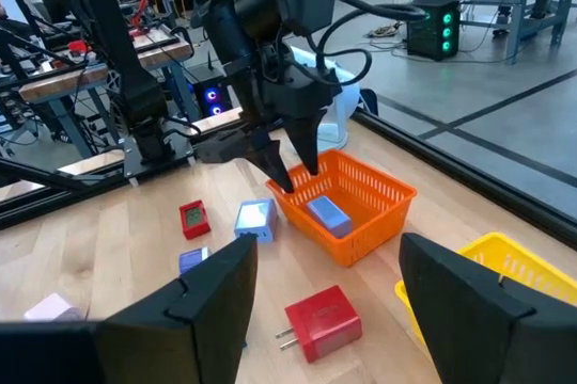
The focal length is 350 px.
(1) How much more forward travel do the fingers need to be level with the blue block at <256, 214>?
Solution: 30 centimetres along the approach axis.
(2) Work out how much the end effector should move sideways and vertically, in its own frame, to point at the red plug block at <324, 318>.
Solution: Shift 1 centimetre to the right and 16 centimetres down.
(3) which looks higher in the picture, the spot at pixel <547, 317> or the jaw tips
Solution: In the picture, the jaw tips appear higher than the spot at pixel <547, 317>.
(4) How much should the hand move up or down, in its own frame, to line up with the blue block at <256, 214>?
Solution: The gripper's vertical error to the blue block at <256, 214>, expressed in its own frame, is 13 centimetres down.
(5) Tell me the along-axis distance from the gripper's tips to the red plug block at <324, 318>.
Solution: Approx. 15 centimetres.
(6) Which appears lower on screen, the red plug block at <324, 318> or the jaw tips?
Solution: In the image, the red plug block at <324, 318> appears lower than the jaw tips.
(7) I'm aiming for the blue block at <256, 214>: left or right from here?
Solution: Left, no doubt.
